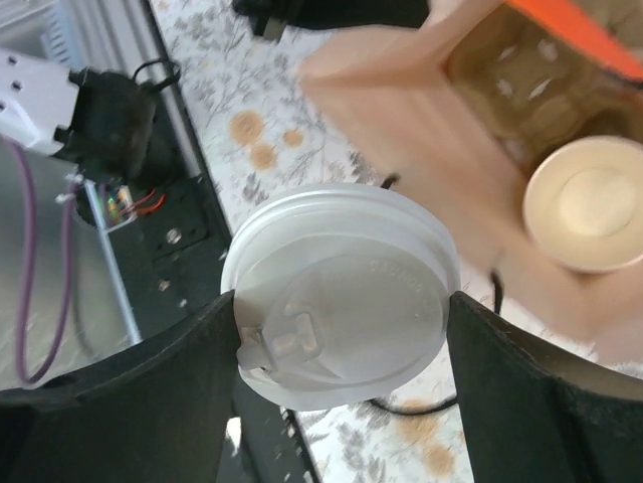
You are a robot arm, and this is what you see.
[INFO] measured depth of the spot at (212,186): 49.2 centimeters.
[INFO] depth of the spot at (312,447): 43.1 centimeters.
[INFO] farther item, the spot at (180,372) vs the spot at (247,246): The spot at (247,246).
